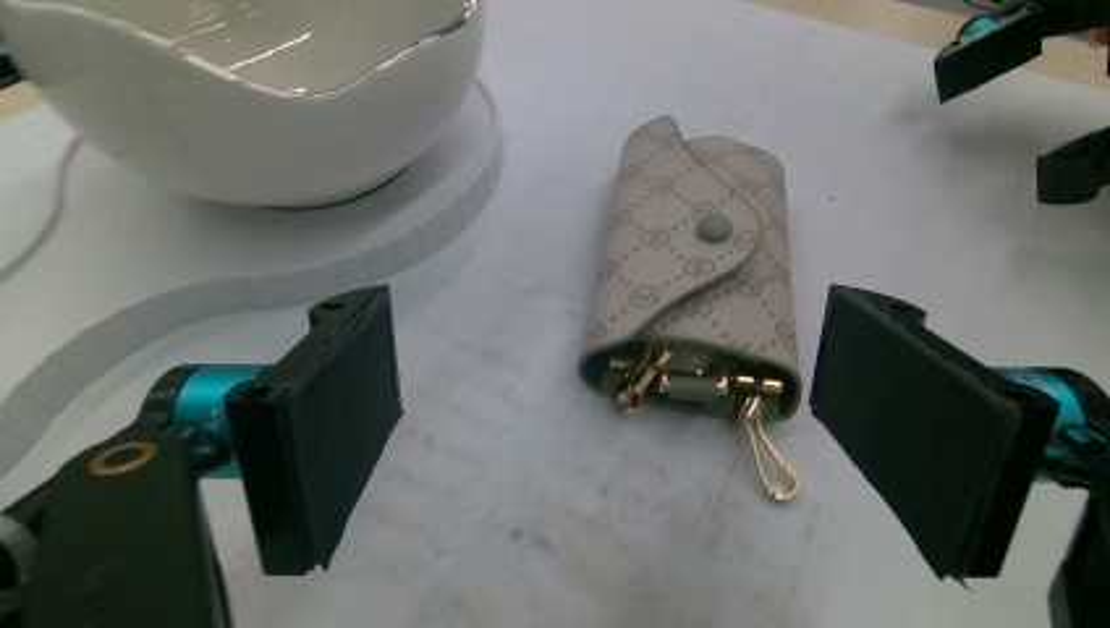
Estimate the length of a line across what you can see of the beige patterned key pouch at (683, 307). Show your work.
True span ≈ 5.7 cm
Endpoints: (594, 305), (790, 310)
Span in pixels = √((790 - 594)² + (310 - 305)²) = 196 px
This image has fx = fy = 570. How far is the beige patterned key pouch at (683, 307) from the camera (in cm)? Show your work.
Distance = focal length · true span / span in pixels = 570 · 5.7 / 196 = 16.6 cm
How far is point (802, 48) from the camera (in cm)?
31.9
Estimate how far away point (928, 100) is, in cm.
28.7
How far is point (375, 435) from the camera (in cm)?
9.5
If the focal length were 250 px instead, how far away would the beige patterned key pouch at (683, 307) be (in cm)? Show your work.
Distance = focal length · true span / span in pixels = 250 · 5.7 / 196 = 7.3 cm
